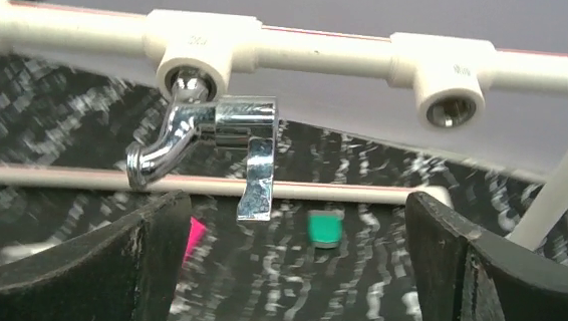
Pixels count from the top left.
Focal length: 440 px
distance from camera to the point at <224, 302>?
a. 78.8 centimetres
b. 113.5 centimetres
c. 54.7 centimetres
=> c. 54.7 centimetres
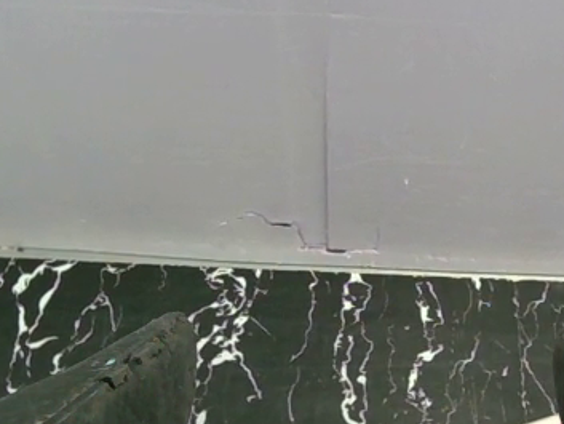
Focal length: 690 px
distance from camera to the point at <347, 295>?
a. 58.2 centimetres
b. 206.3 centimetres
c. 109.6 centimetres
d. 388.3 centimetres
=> a. 58.2 centimetres
